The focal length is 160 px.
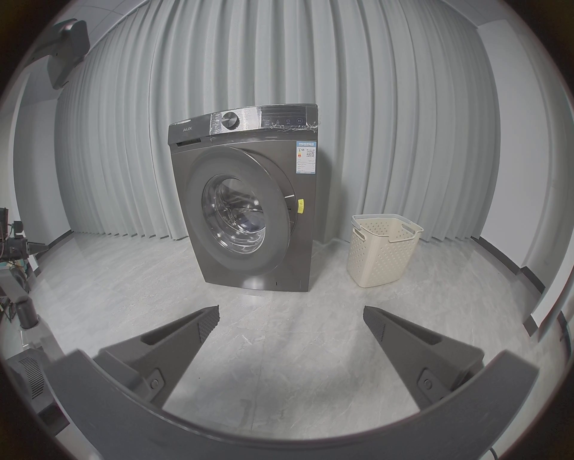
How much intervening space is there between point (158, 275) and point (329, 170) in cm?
140.3

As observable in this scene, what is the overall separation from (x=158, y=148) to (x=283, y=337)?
1.56 meters

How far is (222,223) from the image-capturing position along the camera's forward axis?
68.9 centimetres

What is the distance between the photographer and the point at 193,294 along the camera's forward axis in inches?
29.98

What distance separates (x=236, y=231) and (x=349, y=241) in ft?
3.14

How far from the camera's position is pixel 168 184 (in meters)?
1.10

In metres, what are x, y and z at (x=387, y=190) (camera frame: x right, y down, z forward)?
(0.776, -0.296, 1.055)

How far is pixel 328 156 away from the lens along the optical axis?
0.97 m

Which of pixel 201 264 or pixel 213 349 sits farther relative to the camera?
pixel 201 264

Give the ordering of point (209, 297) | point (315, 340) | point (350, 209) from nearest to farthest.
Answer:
point (315, 340) → point (209, 297) → point (350, 209)

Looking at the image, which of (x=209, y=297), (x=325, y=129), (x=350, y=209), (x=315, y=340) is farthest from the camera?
(x=350, y=209)

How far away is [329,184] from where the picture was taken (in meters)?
1.05

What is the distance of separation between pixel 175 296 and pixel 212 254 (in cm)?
39.2

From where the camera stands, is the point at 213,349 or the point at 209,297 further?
the point at 209,297

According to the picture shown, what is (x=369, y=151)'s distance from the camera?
0.93m

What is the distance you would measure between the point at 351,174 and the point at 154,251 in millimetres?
1772

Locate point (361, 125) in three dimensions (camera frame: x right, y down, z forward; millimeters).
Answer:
(497, -696, 861)

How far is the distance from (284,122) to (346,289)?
0.85 m

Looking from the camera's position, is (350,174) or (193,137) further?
(350,174)

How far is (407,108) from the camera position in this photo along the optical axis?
745 mm

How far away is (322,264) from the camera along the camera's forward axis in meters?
1.03

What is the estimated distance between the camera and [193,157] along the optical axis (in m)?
0.52

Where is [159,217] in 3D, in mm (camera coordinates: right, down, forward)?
(-1235, -109, 1235)
